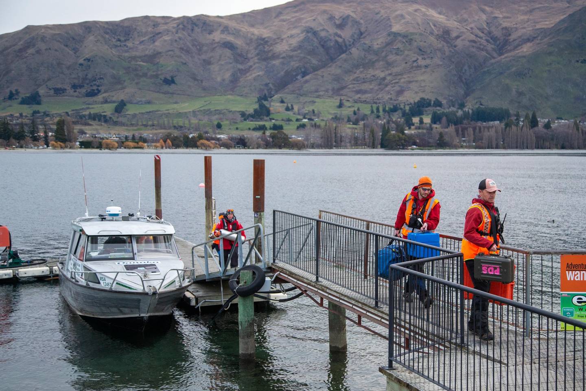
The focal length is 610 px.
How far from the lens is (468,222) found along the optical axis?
903cm

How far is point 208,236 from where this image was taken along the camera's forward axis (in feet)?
84.6

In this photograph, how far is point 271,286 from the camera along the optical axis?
59.5ft

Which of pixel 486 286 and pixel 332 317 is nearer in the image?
pixel 486 286

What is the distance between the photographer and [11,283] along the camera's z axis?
23.7m

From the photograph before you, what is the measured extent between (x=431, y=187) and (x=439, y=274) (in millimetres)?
1545

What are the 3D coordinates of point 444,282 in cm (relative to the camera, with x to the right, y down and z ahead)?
(179, 103, 722)

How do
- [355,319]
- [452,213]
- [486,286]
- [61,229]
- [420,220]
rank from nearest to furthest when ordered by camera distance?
1. [486,286]
2. [420,220]
3. [355,319]
4. [61,229]
5. [452,213]

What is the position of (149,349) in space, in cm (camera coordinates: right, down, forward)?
(-382, 411, 1639)

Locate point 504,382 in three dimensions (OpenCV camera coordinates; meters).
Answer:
(2.53, 2.24, 7.36)

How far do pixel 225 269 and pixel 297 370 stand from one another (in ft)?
11.4

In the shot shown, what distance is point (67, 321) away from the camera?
19109 millimetres

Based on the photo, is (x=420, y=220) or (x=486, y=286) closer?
(x=486, y=286)

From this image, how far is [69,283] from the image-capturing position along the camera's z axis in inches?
715

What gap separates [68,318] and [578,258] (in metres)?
15.4

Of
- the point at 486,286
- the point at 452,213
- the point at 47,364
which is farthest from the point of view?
the point at 452,213

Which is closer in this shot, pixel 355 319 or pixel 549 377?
pixel 549 377

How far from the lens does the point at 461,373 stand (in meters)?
7.05

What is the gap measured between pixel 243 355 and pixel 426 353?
790cm

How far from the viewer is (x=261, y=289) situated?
49.2 feet

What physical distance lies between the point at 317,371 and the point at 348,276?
130 inches

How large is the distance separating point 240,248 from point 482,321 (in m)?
8.95

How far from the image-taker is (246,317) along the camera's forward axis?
583 inches
